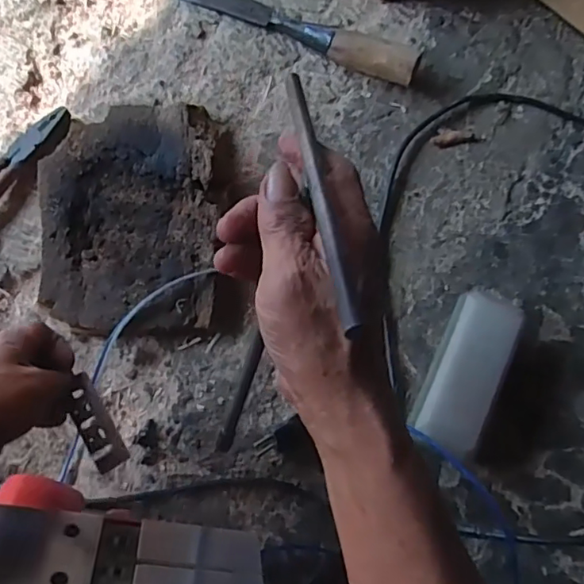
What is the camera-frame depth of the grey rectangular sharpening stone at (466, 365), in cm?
51.5
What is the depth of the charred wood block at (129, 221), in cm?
55.3
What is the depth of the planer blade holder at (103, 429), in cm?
42.6
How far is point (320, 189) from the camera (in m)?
0.272
